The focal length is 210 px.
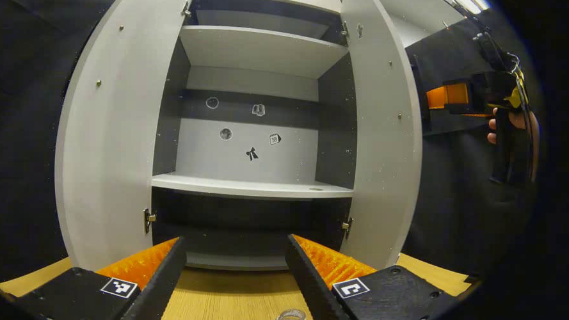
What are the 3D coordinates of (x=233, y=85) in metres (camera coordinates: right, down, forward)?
(-0.171, -0.298, 0.657)

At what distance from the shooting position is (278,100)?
70.3cm

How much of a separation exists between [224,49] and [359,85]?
0.41m

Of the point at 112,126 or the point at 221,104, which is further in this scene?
the point at 221,104

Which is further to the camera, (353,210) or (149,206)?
(353,210)

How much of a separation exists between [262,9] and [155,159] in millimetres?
622

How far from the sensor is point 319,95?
0.74 m

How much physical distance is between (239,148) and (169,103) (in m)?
0.29

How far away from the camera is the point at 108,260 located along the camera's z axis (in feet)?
0.57

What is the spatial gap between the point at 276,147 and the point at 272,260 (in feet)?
1.38

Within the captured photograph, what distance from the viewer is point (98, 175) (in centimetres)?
17.1

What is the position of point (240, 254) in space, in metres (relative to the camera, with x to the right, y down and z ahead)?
(-0.099, 0.276, 0.464)

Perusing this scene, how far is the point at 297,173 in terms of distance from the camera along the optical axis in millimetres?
743

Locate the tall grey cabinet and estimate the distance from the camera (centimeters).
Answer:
(251, 127), 68.0 centimeters

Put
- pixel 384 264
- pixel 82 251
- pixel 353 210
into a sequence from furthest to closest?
1. pixel 353 210
2. pixel 384 264
3. pixel 82 251

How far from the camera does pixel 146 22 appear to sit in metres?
0.21

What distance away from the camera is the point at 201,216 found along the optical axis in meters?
0.63

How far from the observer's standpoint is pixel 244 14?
1.711 feet
